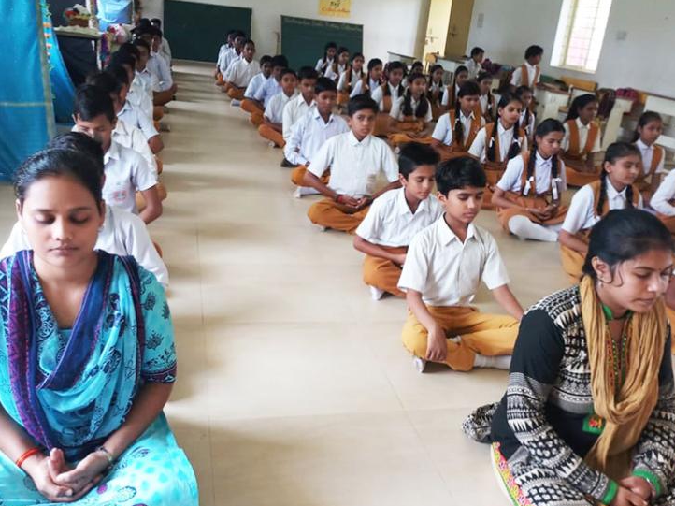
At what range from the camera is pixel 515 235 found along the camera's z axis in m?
4.08

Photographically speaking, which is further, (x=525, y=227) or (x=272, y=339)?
(x=525, y=227)

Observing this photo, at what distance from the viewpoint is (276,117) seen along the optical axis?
252 inches

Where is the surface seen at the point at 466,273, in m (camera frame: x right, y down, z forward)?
(0.54, 0.09, 2.44)

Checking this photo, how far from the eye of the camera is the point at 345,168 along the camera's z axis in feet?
13.1

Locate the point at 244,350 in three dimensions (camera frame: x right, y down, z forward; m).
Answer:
(-0.37, 0.39, 2.36)

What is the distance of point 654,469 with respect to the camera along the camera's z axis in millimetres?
1486

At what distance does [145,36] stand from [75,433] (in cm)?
702

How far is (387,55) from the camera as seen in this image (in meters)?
14.2

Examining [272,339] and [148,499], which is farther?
[272,339]

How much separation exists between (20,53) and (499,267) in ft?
11.2

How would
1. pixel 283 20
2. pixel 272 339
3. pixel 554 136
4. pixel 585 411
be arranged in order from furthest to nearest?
1. pixel 283 20
2. pixel 554 136
3. pixel 272 339
4. pixel 585 411

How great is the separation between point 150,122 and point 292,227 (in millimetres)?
1644

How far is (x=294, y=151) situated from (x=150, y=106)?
1395 millimetres

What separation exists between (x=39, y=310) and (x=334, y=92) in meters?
3.81

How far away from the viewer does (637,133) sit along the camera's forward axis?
489cm

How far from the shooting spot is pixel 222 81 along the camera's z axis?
1008cm

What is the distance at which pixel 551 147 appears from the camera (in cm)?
399

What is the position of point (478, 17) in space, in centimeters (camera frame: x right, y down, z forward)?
(289, -484, 1223)

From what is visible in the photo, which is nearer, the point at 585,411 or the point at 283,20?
the point at 585,411

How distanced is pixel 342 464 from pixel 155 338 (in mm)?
751

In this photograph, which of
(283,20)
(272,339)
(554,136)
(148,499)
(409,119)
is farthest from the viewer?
(283,20)

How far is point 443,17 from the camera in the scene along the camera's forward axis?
45.7 feet
